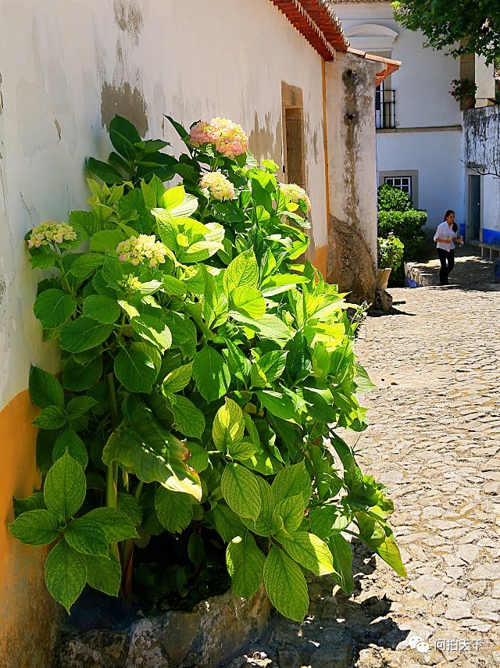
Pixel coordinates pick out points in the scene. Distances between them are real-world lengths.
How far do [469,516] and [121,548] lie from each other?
6.74 feet

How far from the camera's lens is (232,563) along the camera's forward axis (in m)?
2.43

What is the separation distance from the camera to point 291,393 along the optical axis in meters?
2.48

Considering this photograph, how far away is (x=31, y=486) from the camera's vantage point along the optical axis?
2330mm

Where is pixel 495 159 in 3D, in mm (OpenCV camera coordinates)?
(5791, -4106, 18969)

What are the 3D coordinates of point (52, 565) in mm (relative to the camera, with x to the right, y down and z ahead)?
(-511, 599, 2084)

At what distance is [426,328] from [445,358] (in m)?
1.80

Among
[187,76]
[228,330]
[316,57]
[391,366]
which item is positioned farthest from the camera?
[316,57]

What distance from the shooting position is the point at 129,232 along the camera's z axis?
2.34 meters

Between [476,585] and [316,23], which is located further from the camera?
[316,23]

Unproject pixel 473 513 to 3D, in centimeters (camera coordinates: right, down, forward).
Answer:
(111, 89, 399)

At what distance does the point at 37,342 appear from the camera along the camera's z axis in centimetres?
238

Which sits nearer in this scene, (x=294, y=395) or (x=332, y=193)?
(x=294, y=395)

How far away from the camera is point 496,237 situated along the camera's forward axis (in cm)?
1920

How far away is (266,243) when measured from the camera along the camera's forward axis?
296 cm

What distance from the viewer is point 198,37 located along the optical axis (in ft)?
14.9

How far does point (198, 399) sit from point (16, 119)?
99cm

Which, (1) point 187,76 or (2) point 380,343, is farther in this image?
(2) point 380,343

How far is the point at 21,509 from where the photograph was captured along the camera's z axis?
7.18ft

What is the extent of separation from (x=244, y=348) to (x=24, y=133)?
100cm

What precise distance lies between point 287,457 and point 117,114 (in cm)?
153

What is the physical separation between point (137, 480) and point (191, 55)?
266 cm

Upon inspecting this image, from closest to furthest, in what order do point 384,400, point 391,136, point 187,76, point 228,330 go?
point 228,330 < point 187,76 < point 384,400 < point 391,136
